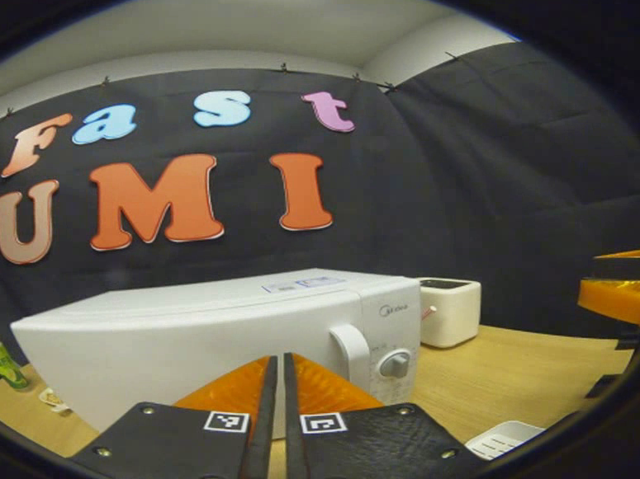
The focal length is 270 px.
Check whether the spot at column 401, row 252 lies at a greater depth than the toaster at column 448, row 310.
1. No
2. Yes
2.
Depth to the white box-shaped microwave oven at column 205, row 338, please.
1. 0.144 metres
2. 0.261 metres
1.
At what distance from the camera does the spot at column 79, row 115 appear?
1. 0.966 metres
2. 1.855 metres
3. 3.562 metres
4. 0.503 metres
4.
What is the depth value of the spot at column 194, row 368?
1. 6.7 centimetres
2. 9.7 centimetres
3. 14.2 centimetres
3.
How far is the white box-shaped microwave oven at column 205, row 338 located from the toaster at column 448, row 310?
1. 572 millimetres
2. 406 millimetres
2.
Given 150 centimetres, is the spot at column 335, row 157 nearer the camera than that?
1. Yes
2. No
1.
